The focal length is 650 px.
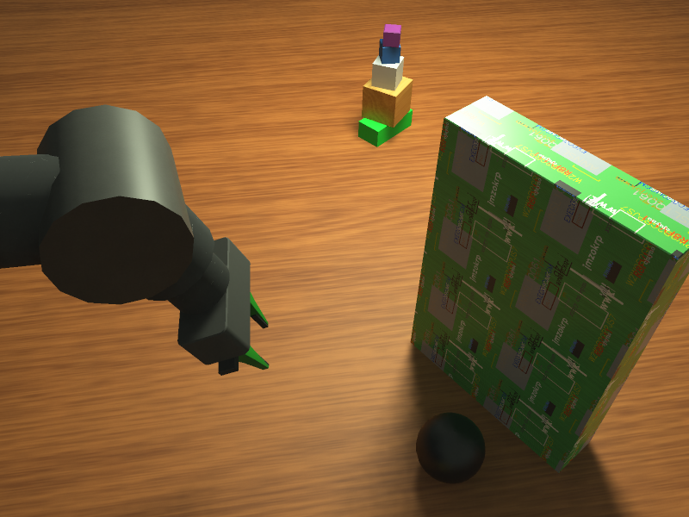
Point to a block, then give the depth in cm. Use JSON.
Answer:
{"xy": [387, 74], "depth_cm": 96.1}

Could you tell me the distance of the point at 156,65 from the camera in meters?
1.185

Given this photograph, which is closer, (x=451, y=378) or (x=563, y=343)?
(x=563, y=343)

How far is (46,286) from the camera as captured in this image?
809 mm

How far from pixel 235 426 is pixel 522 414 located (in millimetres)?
295

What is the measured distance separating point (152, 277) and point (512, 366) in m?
0.364

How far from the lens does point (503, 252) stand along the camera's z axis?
557 millimetres

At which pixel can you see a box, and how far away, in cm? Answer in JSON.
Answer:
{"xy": [542, 275], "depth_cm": 53.3}

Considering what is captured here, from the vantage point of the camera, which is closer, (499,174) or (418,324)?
(499,174)

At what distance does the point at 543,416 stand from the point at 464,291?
142 mm

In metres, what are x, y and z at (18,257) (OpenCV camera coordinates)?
(-0.198, -0.001, 0.394)

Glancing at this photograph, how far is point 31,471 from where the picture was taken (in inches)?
25.24

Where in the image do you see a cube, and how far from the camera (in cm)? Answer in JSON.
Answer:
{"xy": [392, 35], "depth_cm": 92.4}

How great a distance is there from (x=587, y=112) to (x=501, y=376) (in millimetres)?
637

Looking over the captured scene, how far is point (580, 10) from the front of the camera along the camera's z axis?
1.368 m

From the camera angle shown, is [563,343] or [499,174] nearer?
[499,174]

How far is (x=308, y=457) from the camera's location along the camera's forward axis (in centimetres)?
65.6

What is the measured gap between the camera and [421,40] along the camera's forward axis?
1265 millimetres

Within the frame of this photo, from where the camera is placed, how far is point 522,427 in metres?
0.660

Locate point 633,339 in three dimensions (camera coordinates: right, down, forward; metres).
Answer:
(0.219, 0.062, 0.490)
